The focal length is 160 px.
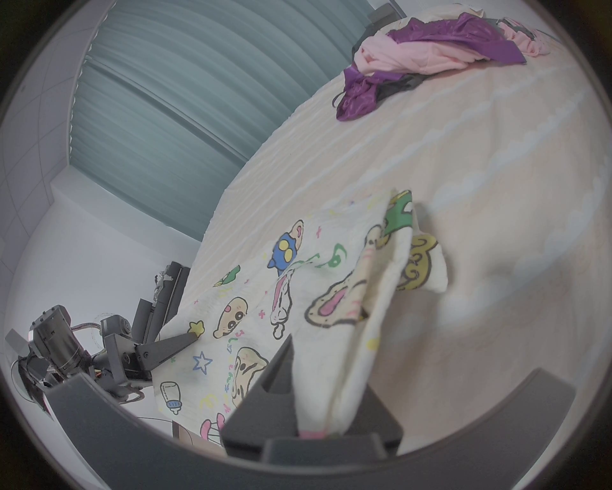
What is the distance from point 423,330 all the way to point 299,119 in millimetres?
820

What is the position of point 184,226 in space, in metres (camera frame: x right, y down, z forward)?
(-1.704, -0.271, 2.003)

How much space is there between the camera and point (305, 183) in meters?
0.273

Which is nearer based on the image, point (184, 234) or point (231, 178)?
point (231, 178)

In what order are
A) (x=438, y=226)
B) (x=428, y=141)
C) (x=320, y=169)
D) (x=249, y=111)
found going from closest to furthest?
(x=438, y=226) → (x=428, y=141) → (x=320, y=169) → (x=249, y=111)

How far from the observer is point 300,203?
9.94 inches

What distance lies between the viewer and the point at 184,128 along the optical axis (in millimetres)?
1093

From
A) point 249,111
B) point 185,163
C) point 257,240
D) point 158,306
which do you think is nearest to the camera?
point 257,240

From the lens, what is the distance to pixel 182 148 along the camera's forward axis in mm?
1230

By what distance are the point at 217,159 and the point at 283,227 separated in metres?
1.620

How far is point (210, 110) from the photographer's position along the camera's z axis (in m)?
1.035

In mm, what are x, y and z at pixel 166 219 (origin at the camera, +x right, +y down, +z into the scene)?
(-1937, -362, 1870)

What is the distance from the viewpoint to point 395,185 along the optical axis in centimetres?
14.2

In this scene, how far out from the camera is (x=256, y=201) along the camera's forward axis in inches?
17.37

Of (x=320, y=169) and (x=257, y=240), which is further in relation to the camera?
(x=257, y=240)

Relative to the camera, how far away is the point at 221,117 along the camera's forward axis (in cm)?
109.9

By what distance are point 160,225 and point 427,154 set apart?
280.2 cm

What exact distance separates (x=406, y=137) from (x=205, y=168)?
1839mm

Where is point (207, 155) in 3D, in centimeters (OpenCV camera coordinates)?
(-95.2, -88.0, 133.6)

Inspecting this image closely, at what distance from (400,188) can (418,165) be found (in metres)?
0.032

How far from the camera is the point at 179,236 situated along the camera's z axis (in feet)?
6.761

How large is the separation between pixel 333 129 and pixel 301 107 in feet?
2.431

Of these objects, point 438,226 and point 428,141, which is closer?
point 438,226
